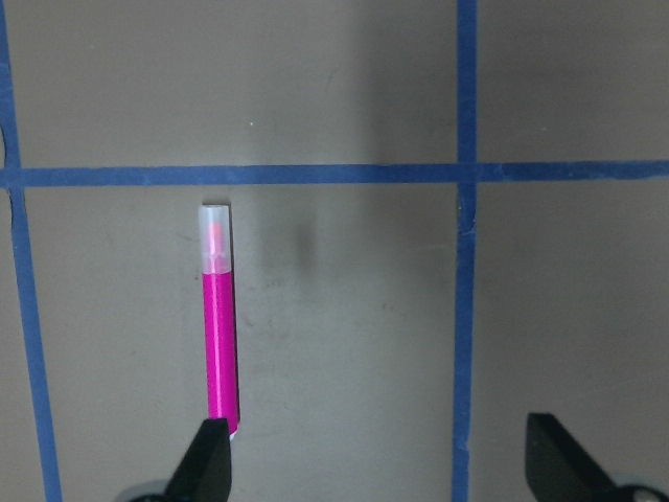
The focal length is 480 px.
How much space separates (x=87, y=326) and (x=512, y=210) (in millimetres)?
243

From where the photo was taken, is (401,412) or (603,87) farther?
(401,412)

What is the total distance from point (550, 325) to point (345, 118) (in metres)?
0.160

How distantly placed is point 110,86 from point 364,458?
0.248m

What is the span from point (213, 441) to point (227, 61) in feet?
0.625

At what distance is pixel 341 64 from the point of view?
0.811ft

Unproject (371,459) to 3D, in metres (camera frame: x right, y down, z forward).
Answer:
(0.020, 0.121, 0.285)

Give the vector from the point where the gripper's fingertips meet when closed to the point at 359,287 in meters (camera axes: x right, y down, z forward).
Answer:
(0.000, -0.039, 0.107)

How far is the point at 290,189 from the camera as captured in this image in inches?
10.16

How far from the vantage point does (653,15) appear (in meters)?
0.242

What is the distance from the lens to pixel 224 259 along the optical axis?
258mm

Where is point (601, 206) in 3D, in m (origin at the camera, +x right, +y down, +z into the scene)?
(0.141, -0.025, 0.259)

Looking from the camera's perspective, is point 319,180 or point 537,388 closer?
point 319,180

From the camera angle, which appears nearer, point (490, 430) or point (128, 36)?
point (128, 36)

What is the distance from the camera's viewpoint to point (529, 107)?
250mm

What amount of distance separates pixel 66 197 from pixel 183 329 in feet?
0.310

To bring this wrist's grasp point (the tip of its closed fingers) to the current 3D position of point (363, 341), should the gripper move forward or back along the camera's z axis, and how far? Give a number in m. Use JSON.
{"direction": "forward", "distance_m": 0.112}

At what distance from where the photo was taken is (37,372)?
0.276 m

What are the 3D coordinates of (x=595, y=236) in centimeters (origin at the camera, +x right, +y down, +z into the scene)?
(13.9, -0.9, 26.2)

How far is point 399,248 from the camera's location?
0.863 feet

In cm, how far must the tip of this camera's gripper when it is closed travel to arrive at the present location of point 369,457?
14.0

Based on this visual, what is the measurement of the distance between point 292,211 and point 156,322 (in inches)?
3.89

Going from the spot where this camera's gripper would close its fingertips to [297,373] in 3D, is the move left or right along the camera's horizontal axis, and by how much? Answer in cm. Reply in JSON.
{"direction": "left", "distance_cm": 3.5}

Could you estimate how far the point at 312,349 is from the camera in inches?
10.77

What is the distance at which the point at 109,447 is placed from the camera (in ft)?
0.931
